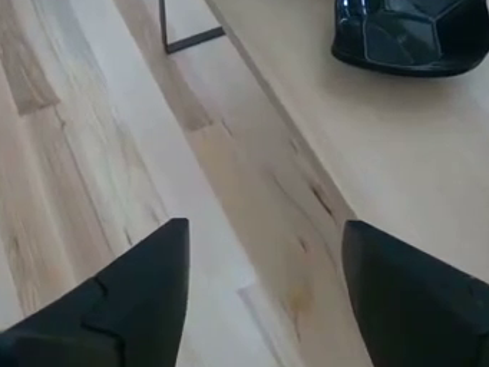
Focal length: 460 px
The lateral offset of the glossy black rounded-square mini plate at 415,27 from the gripper fingertips is one hundred millimetres right.
In the wrist camera frame, the gripper points at the glossy black rounded-square mini plate at 415,27 by going up.
The estimated depth of the glossy black rounded-square mini plate at 415,27 from the camera is two hundred seventy millimetres.
